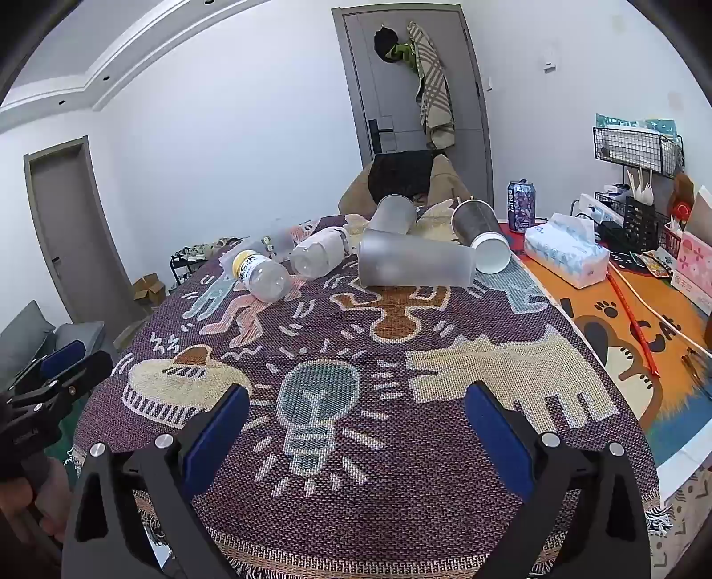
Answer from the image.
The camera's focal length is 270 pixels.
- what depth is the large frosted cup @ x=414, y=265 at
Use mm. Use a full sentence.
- The large frosted cup @ x=414, y=265 has a depth from the camera of 349 mm.
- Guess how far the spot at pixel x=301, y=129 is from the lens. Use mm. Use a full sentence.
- The camera's distance to the spot at pixel x=301, y=129 comes out to 1532 mm.
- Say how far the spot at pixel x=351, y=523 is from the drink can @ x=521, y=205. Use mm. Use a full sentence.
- Measured point to point, the spot at pixel x=351, y=523 and the drink can @ x=521, y=205 are 597 mm apart.
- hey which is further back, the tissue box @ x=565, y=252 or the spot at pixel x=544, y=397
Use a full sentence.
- Of the tissue box @ x=565, y=252 and the spot at pixel x=544, y=397, the more remote from the camera is the tissue box @ x=565, y=252.
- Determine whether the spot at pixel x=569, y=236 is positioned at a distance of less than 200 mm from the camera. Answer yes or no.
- No
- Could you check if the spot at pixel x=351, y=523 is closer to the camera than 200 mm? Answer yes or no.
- Yes
